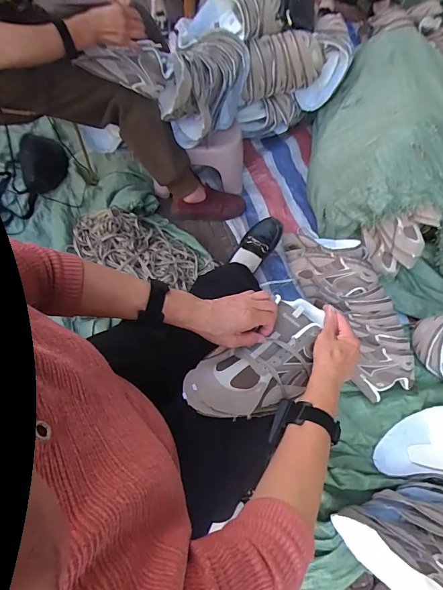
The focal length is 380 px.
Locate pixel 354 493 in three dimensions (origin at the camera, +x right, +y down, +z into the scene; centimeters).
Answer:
(29.0, 43.3, 81.8)

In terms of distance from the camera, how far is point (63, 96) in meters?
0.843

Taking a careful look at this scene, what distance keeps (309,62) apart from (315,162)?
0.985 ft

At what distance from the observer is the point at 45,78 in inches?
31.38

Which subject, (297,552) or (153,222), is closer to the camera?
(297,552)

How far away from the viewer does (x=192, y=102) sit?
0.931 m

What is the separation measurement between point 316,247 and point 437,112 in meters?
0.471

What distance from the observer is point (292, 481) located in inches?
17.20

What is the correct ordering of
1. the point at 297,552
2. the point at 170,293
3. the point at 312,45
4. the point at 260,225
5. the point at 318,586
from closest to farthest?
the point at 297,552, the point at 170,293, the point at 318,586, the point at 260,225, the point at 312,45

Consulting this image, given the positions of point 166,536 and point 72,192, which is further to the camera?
point 72,192

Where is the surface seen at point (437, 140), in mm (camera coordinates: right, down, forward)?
(564, -403, 980)

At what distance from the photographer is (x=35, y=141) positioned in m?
1.156

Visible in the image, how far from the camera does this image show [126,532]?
23.7 centimetres

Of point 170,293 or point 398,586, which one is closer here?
point 170,293

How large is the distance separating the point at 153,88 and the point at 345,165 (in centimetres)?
55.3

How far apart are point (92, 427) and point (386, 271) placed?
0.974 m

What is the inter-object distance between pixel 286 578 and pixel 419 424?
0.733 meters

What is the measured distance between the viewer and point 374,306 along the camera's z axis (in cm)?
92.8

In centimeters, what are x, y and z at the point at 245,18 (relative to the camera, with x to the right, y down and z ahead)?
(7.4, -83.8, 113.9)

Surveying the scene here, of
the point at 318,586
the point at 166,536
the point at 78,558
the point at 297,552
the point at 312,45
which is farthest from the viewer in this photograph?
the point at 312,45

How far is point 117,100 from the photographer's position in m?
0.881

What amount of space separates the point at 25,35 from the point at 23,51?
0.026m

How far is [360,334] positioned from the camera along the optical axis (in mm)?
906
